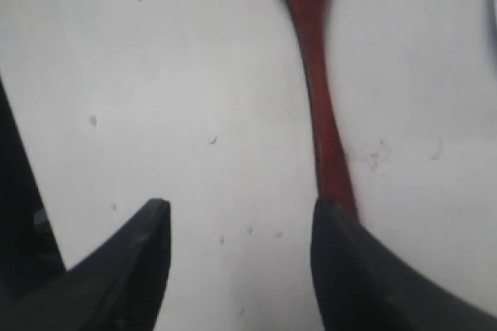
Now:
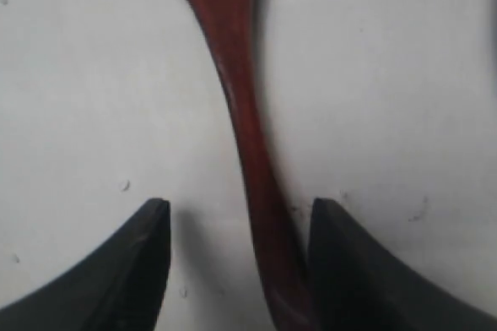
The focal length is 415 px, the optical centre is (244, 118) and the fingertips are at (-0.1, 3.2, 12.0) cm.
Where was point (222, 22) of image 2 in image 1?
[305, 8]
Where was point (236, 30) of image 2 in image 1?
[316, 14]
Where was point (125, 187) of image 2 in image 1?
[213, 141]
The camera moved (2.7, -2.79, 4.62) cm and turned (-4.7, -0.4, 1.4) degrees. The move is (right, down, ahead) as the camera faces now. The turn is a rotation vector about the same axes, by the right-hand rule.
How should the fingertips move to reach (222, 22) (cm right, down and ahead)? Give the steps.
In image 1: (305, 8)
Lens distortion: small
Corrected for the turn = (305, 8) rotated by (4.7, 0.4, -1.4) degrees = (306, -31)
Parallax in x = 306 - 222 = 84 px
Pixels from centre = 306 - 244 = 62 px
Depth = (focal length × move right - pixels from centre × move ahead) / parallax = (415 × 2.7 - 62 × 4.62) / 84 = (1120.5 - 286.44) / 84 = 834.06 / 84 = 9.9 cm
Right of the camera = (x - centre x) × depth / focal length = (222 - 244) × 9.9 / 415 = -0.5 cm
Down from the camera = (y - centre y) × depth / focal length = (22 - 118) × 9.9 / 415 = -2.3 cm
Offset = (right, down, depth) - fingertips = (-0.5, -2.3, 9.9) - (-0.1, 3.2, 12.0) = (-0.4, -5.5, -2.1) cm
Between the fingers? no
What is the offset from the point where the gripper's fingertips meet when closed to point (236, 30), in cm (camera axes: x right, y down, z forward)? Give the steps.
In image 1: (316, 14)
Lens distortion: small
Corrected for the turn = (316, 14) rotated by (4.7, 0.4, -1.4) degrees = (318, -25)
Parallax in x = 318 - 236 = 82 px
Pixels from centre = 318 - 244 = 74 px
Depth = (focal length × move right - pixels from centre × move ahead) / parallax = (415 × 2.7 - 74 × 4.62) / 82 = (1120.5 - 341.88) / 82 = 778.62 / 82 = 9.5 cm
Right of the camera = (x - centre x) × depth / focal length = (236 - 244) × 9.5 / 415 = -0.2 cm
Down from the camera = (y - centre y) × depth / focal length = (30 - 118) × 9.5 / 415 = -2.0 cm
Offset = (right, down, depth) - fingertips = (-0.2, -2.0, 9.5) - (-0.1, 3.2, 12.0) = (-0.1, -5.2, -2.5) cm
Between the fingers? no
